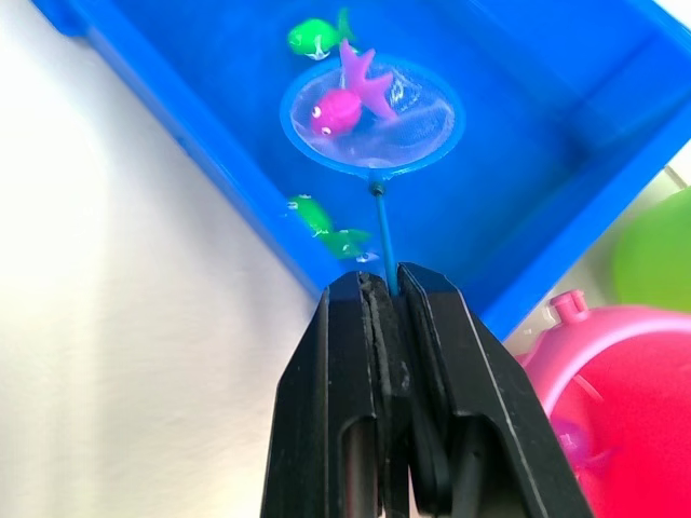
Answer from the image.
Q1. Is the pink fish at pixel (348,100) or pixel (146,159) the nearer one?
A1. The pink fish at pixel (348,100) is the nearer one.

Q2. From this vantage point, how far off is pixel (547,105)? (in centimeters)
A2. Somewhere near 25.0 centimeters.

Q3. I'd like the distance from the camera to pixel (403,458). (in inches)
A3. About 2.4 inches.

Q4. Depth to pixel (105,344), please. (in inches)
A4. It's about 7.4 inches away.

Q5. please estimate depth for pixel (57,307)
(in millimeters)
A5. About 191 millimeters from the camera.

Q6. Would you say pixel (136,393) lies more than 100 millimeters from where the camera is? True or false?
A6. True

